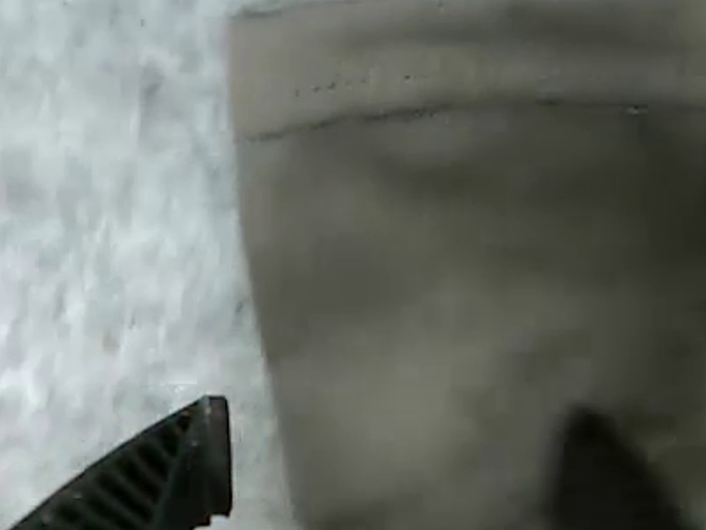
Point <143, 518> and the shirt @ <492, 231> sit about 7.3 centimetres from each other.
From where the picture was taken, the shirt @ <492, 231> is about 13.7 centimetres away.
Comparing point <143, 518> with point <416, 80>, the object at greater depth is point <416, 80>.
The distance between the lens and point <553, 148> is 13.6 centimetres.
Point <590, 243> sits 13.9 centimetres from the camera.
Along the camera's viewing axis, point <353, 2> is 13.6 centimetres out.
Measured from the camera, point <629, 361> is 14.1 centimetres away.
Relative to the camera, point <625, 301> sits at a depth of 14.1 centimetres.
